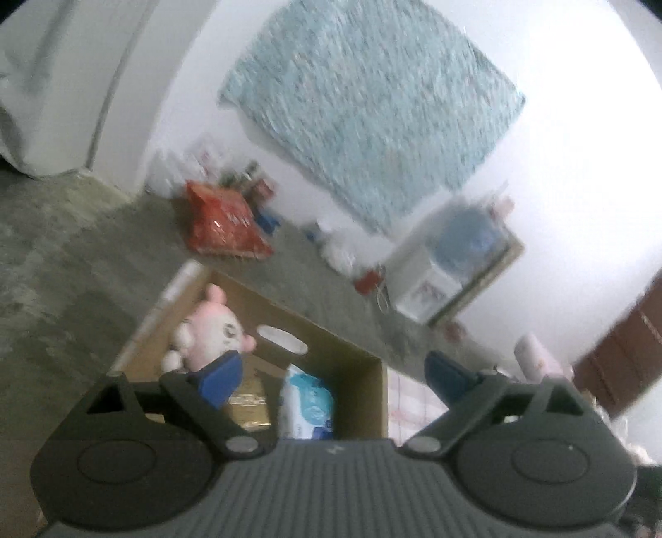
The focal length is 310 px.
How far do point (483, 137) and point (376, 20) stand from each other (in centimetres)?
84.5

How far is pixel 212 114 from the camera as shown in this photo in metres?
1.38

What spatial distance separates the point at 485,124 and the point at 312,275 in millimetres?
1240

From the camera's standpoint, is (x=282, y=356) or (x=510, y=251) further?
(x=510, y=251)

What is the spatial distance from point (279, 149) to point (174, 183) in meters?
0.59

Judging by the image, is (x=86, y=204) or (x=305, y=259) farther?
(x=305, y=259)

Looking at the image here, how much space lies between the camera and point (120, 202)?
1.02 meters

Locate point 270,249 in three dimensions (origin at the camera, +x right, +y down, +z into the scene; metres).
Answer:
(-0.289, -0.137, 1.369)

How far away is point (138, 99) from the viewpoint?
846 millimetres

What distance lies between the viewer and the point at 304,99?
1.35m

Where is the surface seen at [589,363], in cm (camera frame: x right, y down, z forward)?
(242.9, 80.5, 210.7)

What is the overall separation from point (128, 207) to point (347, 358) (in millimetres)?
1132

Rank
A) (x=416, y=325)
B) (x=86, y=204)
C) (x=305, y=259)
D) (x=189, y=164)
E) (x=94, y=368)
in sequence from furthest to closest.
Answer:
1. (x=416, y=325)
2. (x=305, y=259)
3. (x=189, y=164)
4. (x=86, y=204)
5. (x=94, y=368)

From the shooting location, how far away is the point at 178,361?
12.80 inches

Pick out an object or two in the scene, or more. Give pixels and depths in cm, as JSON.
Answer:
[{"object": "pink plush doll", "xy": [215, 331], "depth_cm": 35.5}]

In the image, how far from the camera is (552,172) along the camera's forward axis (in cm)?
145.9

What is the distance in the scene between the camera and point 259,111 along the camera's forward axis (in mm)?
1386

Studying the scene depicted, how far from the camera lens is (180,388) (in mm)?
80
